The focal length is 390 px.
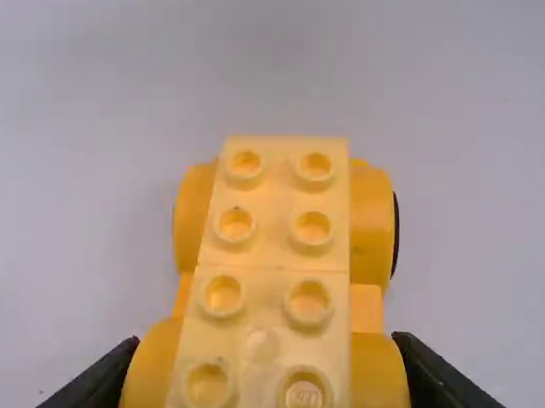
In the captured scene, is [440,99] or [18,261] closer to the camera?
[18,261]

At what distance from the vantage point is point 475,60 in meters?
0.171

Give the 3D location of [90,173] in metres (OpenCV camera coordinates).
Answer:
(-0.070, -0.012, 0.147)

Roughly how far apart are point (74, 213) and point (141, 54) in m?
0.093

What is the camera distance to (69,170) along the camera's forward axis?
14.9 cm

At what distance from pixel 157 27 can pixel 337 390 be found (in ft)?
0.654

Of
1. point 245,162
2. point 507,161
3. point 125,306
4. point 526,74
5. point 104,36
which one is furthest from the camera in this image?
point 104,36

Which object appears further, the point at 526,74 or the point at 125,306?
the point at 526,74

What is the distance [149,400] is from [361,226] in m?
0.057

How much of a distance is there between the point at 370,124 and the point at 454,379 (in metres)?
0.107

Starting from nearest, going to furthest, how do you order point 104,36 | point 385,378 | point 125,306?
point 385,378 < point 125,306 < point 104,36

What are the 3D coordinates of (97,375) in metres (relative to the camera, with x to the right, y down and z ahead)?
(-0.032, 0.031, 0.068)

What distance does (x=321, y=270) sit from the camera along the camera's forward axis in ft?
0.245

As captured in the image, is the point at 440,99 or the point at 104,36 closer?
the point at 440,99

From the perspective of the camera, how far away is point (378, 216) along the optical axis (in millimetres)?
91

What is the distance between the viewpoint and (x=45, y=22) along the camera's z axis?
21.3 centimetres

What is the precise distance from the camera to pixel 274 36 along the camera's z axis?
0.190 metres

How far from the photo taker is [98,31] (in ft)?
0.669

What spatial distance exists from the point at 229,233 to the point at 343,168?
3.0 cm

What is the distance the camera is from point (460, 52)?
174 mm

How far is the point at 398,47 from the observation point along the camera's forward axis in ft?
0.588

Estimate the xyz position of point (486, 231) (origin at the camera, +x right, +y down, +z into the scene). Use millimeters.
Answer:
(68, 9, 123)

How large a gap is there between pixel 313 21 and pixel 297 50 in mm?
25
